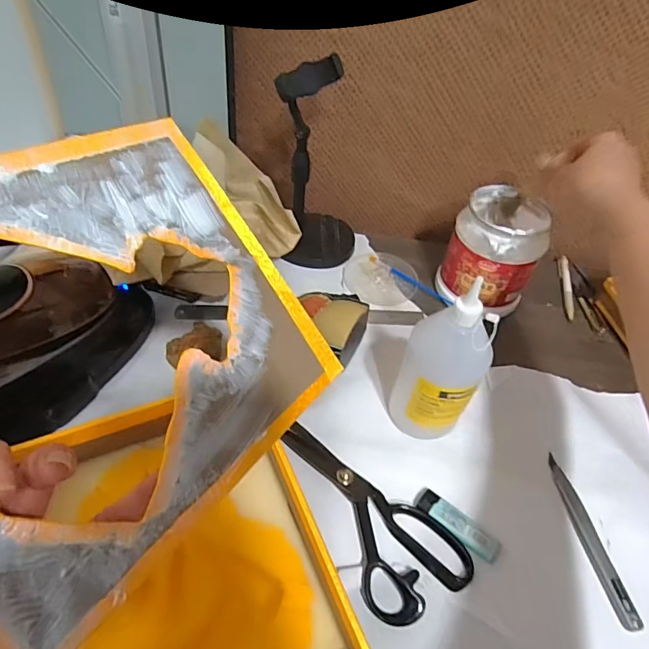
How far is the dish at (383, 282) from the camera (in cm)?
64.4
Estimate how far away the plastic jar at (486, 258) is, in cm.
59.2
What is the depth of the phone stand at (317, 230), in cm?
60.0
